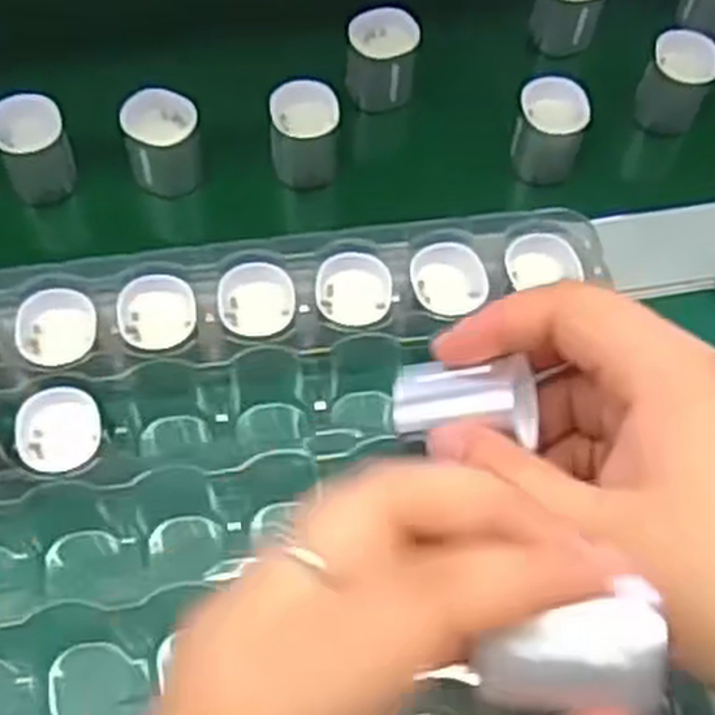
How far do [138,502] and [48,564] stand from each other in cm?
3.8

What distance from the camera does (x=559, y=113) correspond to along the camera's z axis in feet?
1.448

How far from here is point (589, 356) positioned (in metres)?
0.272

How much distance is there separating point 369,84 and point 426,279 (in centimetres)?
12.6

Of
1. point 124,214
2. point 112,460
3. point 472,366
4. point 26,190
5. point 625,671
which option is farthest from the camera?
point 124,214

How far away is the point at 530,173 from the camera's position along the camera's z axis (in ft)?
1.500

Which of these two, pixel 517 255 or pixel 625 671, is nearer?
pixel 625 671

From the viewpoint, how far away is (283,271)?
0.377 m

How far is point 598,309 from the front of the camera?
270mm

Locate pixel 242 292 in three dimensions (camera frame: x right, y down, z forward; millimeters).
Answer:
(-43, -24, 382)

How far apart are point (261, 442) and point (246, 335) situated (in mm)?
41

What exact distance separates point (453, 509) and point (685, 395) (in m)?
0.083

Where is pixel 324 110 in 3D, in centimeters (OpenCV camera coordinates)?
(-1.4, -10.4, 43.5)

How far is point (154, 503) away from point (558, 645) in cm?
20.2

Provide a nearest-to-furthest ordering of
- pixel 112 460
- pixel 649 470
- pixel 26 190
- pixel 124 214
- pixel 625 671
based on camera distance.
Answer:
pixel 625 671 → pixel 649 470 → pixel 112 460 → pixel 26 190 → pixel 124 214

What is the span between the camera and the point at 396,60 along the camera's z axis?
45.5 centimetres

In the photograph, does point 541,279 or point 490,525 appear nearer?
point 490,525

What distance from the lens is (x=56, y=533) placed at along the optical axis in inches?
14.25

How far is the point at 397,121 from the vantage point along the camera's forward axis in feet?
3.573

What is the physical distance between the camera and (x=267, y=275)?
1.237ft

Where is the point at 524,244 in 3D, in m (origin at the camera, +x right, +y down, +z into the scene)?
(0.063, -0.043, 0.390)

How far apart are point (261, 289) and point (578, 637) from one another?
211 mm

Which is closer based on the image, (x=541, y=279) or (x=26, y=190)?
(x=541, y=279)
